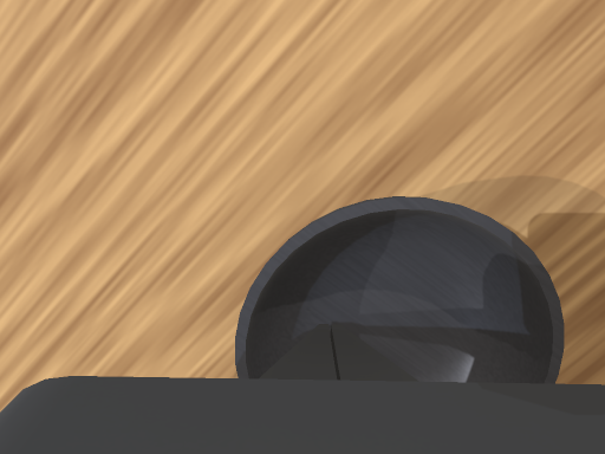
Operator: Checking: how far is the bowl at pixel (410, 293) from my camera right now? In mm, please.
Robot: 149 mm.
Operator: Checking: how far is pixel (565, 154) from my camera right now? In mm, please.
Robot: 140 mm.
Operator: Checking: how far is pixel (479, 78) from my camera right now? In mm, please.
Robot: 135 mm.
